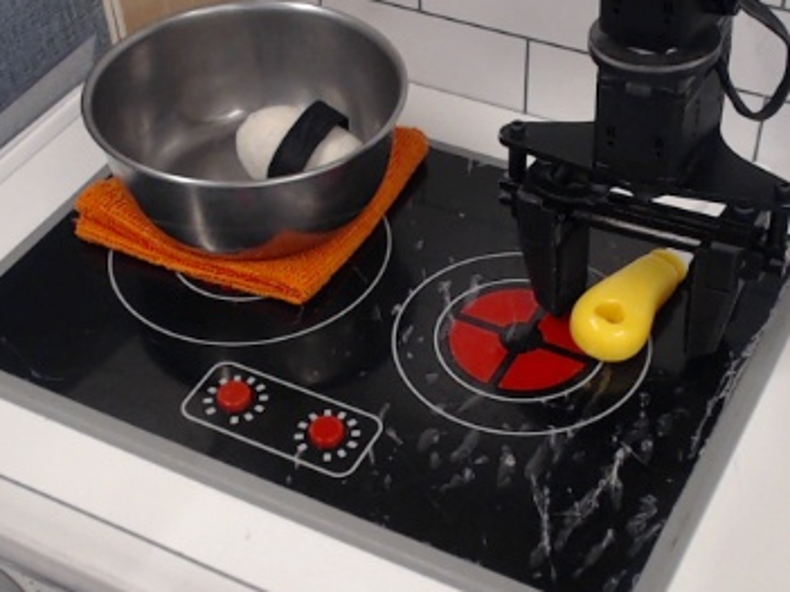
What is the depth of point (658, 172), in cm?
43.5
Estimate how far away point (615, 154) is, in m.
0.439
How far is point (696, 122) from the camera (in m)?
0.437
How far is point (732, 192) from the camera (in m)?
0.432
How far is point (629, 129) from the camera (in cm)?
43.1
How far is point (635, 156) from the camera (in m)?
0.435
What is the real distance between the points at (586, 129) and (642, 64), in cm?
6.1
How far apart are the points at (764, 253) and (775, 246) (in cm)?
0.4
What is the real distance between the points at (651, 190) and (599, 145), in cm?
2.2
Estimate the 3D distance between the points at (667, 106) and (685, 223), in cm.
4.7
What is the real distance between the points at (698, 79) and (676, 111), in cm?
1.5
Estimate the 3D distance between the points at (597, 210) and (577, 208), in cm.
0.8
